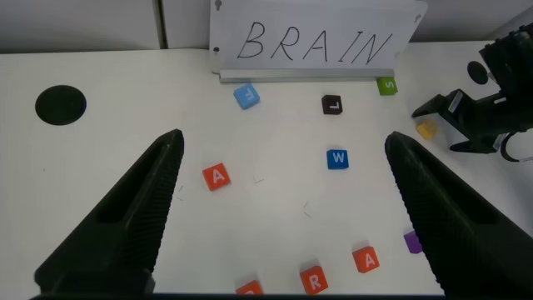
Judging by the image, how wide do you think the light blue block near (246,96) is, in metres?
0.033m.
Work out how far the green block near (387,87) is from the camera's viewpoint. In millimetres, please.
493mm.
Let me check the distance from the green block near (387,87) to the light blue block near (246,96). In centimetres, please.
26.8cm.
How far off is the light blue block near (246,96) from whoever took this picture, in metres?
0.416m.
